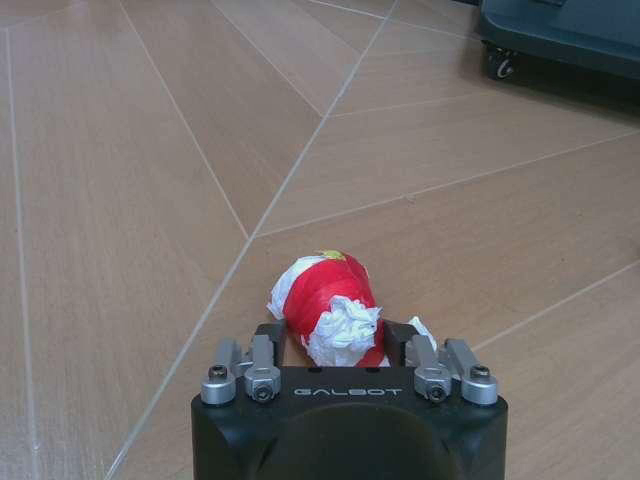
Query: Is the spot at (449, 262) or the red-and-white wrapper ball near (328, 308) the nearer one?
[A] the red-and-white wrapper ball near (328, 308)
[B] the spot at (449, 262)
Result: A
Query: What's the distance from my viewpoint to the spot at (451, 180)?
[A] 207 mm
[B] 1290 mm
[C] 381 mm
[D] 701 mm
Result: C
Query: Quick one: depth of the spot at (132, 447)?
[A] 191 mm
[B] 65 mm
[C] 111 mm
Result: A
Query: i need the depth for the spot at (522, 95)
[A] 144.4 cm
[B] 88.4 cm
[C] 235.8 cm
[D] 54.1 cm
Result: D
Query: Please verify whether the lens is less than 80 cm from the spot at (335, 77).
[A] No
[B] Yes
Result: B
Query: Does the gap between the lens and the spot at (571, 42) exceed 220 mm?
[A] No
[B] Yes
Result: B
